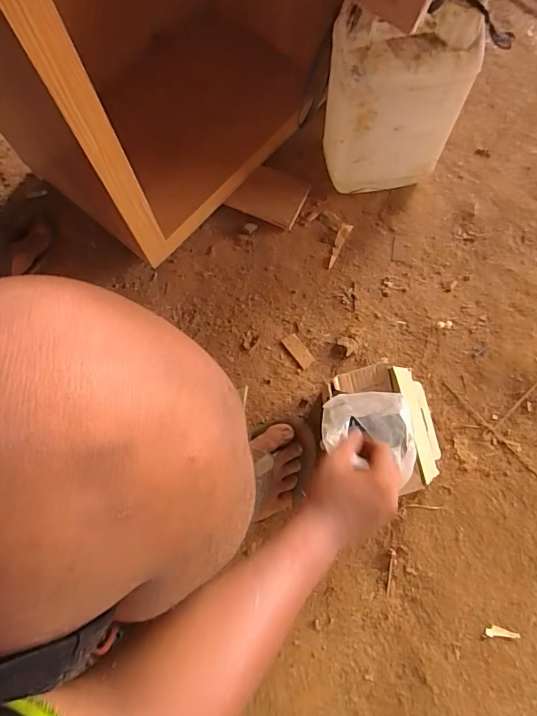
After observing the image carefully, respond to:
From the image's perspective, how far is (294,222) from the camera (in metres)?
0.758

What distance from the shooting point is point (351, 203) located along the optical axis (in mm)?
763

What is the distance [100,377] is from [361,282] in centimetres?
63.0

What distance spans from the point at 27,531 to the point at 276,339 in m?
0.577

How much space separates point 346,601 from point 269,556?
0.298 m

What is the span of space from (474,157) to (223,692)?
85.9 centimetres

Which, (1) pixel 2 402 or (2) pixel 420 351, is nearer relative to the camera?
(1) pixel 2 402

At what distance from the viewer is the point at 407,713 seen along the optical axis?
0.592 meters

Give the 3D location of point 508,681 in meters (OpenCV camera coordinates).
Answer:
(0.327, 0.435, 0.592)

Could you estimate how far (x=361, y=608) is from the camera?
2.065ft

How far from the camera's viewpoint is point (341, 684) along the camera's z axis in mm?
612

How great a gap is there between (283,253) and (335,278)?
96mm

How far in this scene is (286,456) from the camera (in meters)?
0.648

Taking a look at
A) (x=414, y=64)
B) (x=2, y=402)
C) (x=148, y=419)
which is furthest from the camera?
(x=414, y=64)

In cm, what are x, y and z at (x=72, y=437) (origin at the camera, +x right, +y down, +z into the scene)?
(-6.6, 2.7, 16.0)

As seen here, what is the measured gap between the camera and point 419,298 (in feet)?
2.416

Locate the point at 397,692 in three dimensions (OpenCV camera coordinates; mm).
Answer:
(177, 448, 600)

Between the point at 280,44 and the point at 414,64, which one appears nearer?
the point at 414,64

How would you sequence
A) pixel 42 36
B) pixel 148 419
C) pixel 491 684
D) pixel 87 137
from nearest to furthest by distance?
pixel 148 419 < pixel 42 36 < pixel 87 137 < pixel 491 684

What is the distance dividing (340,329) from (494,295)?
0.881 ft

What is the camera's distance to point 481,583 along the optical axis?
626mm

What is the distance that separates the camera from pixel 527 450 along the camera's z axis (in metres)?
0.672

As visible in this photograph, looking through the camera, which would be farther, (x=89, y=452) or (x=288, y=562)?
(x=288, y=562)
